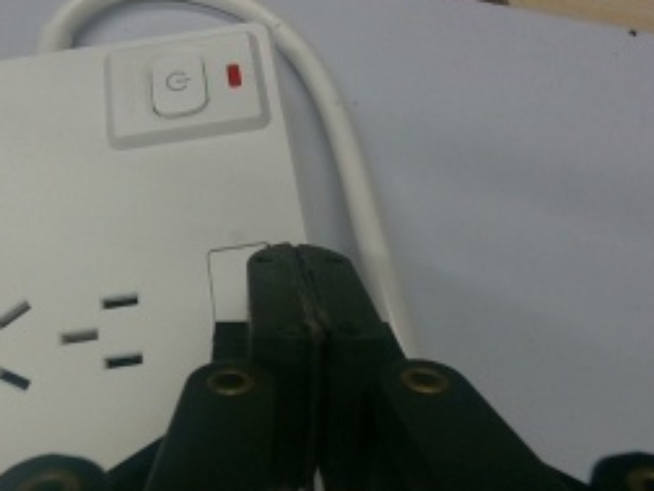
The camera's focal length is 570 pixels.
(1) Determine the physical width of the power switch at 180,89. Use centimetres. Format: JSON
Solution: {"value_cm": 1.3}
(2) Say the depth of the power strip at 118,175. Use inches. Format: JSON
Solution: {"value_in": 5.2}
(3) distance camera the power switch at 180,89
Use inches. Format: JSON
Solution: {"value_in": 5.3}
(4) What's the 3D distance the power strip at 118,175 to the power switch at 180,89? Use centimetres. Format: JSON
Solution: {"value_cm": 2.6}
